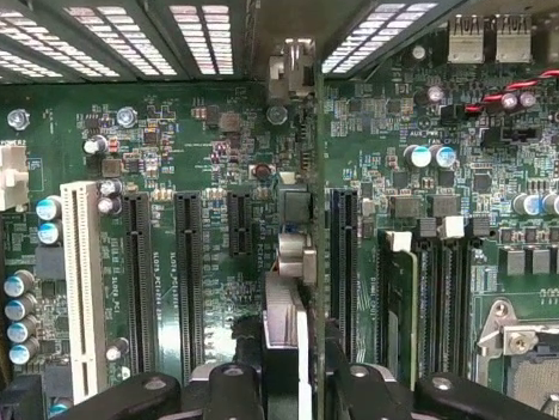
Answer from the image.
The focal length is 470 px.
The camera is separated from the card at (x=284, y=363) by 5 inches.
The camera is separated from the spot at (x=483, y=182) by 8 inches.
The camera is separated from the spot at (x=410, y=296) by 7 inches.
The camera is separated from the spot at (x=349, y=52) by 5 inches.
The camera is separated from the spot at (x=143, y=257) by 7 inches.
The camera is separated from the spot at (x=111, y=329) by 7 inches.
